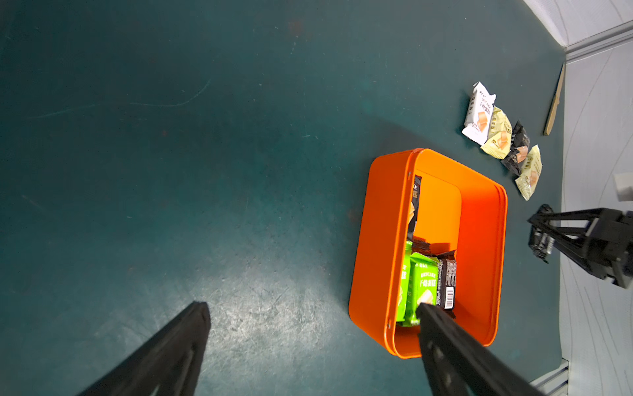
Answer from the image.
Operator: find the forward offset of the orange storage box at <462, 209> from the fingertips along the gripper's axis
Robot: Approx. 0.214 m
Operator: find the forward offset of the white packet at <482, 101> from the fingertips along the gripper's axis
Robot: Approx. 0.303 m
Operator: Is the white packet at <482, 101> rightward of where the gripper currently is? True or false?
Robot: True
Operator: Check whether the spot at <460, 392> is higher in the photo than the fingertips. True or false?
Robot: False
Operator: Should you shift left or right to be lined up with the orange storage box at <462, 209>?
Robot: Right
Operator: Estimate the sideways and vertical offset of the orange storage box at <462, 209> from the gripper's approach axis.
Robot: 0.215 m right, then 0.077 m down
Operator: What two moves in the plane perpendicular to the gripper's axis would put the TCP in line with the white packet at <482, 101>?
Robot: 0.261 m right, then 0.053 m up
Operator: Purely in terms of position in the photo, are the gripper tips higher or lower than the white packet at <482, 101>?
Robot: Lower
